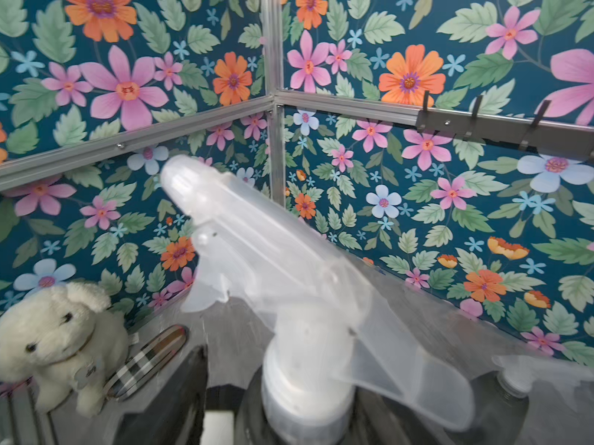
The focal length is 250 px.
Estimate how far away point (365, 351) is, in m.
0.06
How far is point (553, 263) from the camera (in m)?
0.45
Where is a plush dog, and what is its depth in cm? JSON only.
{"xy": [59, 340], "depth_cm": 38.8}
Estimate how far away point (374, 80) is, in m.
0.53
